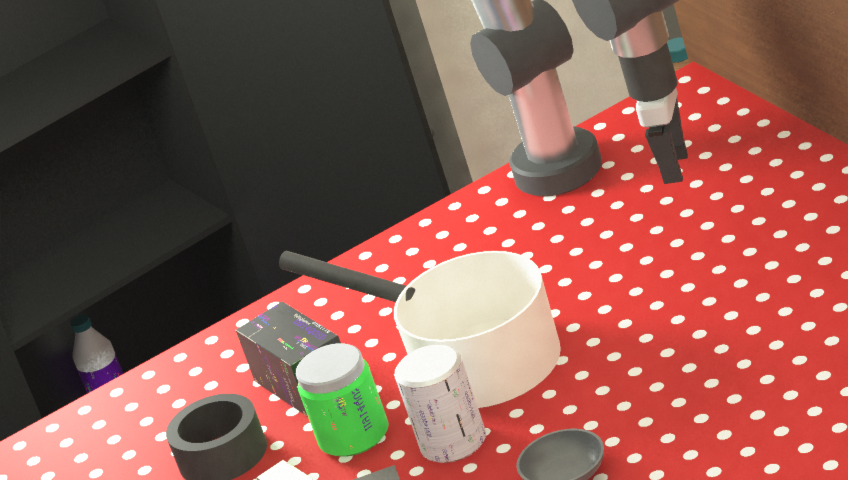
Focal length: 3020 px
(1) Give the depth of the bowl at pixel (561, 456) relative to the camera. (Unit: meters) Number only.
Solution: 3.21
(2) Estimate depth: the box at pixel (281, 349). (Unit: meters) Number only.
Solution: 3.40
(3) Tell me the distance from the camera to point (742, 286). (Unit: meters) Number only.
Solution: 3.39
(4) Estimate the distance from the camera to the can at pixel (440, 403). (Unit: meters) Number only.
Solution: 3.22
